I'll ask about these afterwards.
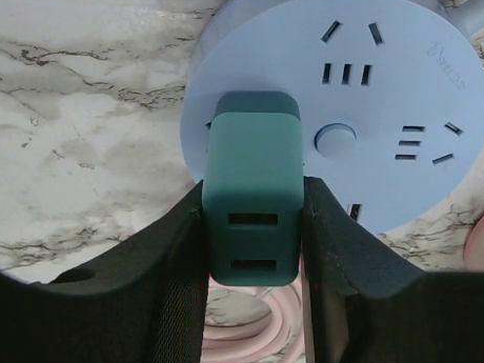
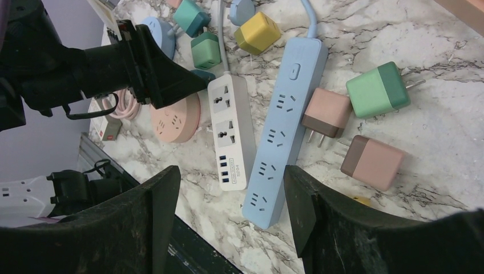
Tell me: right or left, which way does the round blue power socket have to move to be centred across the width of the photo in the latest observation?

Right

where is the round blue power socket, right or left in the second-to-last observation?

Right

